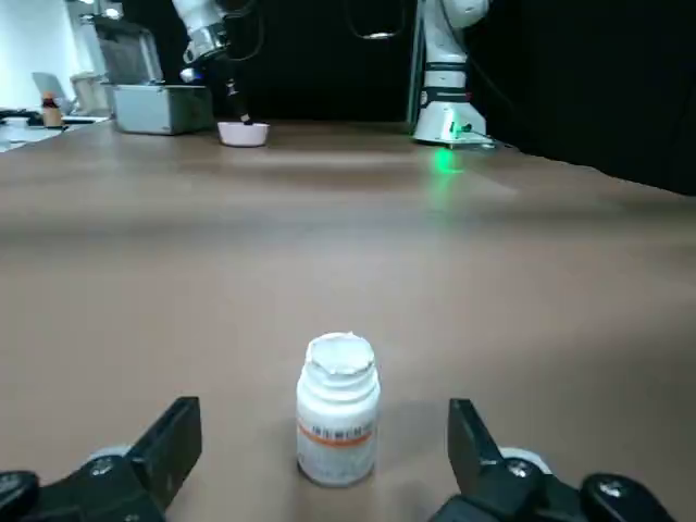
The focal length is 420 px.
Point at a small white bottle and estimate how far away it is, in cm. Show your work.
Pixel: (338, 425)
Edge pixels: (338, 332), (338, 486)
Size in pixels = 486 - 332 = 154 px
Real size ≈ 6.3 cm
Depth = focal length × real size / size in pixels = 420 × 6.3 / 154 = 17.2 cm
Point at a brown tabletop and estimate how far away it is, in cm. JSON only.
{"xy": [143, 295], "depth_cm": 31.2}
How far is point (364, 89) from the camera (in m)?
1.747
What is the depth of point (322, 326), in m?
0.283
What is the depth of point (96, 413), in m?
0.203
